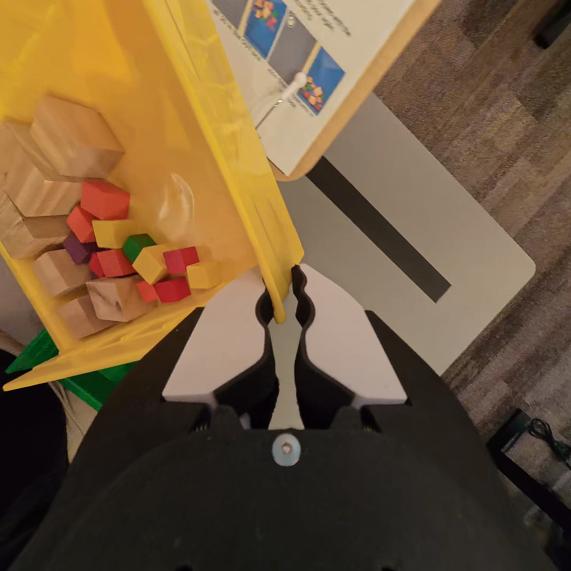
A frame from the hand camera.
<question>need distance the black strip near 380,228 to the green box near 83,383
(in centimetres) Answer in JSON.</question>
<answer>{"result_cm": 59.7}</answer>
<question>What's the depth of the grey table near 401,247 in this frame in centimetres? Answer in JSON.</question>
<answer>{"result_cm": 46.5}</answer>
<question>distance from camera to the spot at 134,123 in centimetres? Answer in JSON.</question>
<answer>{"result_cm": 19.3}</answer>
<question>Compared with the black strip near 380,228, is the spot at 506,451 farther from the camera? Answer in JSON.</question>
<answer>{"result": true}</answer>
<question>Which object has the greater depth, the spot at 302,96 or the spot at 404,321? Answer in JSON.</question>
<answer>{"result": "spot at 404,321"}</answer>
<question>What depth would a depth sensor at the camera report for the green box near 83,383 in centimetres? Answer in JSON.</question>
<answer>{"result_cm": 41.2}</answer>
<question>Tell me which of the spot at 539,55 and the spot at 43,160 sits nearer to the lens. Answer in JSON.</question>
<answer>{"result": "spot at 43,160"}</answer>
